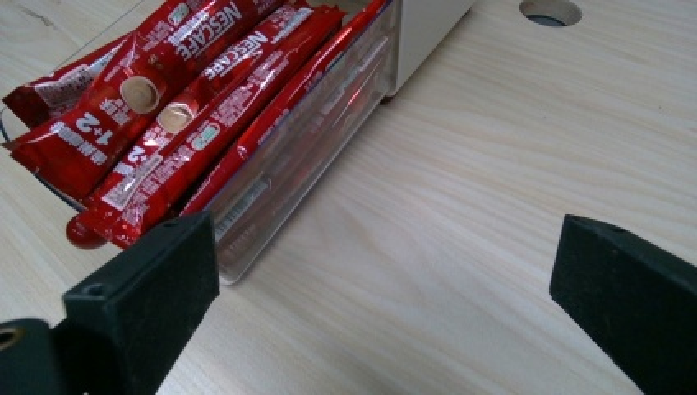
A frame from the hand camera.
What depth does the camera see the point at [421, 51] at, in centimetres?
around 22.7 centimetres
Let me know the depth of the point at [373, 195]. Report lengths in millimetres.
around 203 millimetres
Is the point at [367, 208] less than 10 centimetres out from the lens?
no
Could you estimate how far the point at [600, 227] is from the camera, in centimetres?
around 7.8 centimetres
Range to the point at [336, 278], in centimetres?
around 17.7 centimetres
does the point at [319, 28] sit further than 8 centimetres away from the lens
yes
